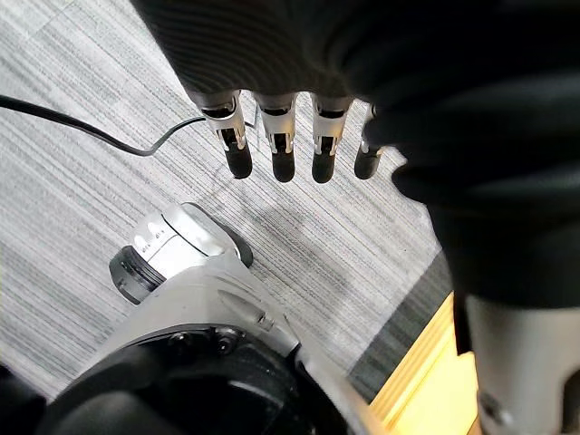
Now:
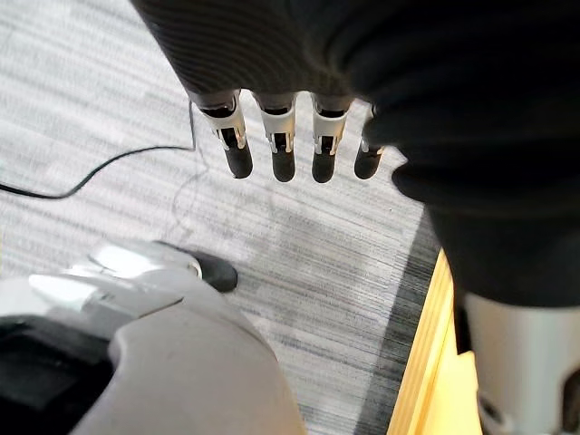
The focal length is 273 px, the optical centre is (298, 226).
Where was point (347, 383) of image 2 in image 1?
hidden
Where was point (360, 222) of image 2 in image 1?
[374, 250]
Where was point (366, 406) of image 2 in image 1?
hidden
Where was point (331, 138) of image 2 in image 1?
on the gripper
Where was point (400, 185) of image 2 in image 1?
on the gripper
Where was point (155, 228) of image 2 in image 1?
[193, 192]
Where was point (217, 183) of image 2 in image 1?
[263, 170]
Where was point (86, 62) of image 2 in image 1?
hidden
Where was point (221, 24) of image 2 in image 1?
on the gripper
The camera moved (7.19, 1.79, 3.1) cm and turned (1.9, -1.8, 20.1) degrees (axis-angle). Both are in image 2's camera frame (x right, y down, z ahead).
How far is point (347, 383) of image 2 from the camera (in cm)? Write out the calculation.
In image 1: hidden, so can't triangulate
Depth by eye ≈ 55.3 cm
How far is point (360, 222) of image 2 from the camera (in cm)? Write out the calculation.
In image 1: (374, 250)
Lens distortion: small
Corrected for the turn = (374, 250) rotated by (-1.9, 1.8, -20.1) degrees = (389, 230)
Parallax in x = 389 − 360 = 29 px
Pixels from centre = 389 − 298 = 91 px
Depth = (focal length × move right − pixels from centre × move ahead) ÷ parallax = (273 × 7.19 − 91 × 3.1) ÷ 29 = (1962.87 − 282.1) ÷ 29 = 1680.77 ÷ 29 = 58.0 cm
